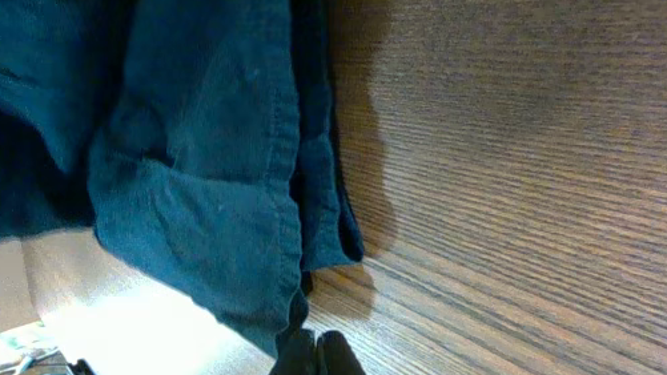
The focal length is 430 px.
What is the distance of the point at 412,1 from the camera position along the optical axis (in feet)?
0.517

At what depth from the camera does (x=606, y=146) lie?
0.402ft

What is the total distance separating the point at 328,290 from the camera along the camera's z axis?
213mm

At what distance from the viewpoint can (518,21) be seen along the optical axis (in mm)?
134

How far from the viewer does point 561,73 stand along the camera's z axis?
0.128m

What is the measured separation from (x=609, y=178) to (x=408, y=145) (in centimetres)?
6.8

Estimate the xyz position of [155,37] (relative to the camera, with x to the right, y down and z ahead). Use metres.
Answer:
(-0.101, -0.085, 0.242)

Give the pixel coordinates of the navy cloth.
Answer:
(201, 156)

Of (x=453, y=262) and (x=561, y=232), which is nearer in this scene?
(x=561, y=232)

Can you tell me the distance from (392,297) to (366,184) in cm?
5.0

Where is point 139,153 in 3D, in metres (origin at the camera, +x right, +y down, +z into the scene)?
(-0.127, -0.022, 0.277)

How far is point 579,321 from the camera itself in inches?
5.28

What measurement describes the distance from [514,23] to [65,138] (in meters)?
0.277

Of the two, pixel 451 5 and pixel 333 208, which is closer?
pixel 451 5

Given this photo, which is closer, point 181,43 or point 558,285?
point 558,285

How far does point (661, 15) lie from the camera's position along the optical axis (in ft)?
0.362

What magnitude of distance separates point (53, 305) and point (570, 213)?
0.815 metres

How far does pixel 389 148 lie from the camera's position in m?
0.174
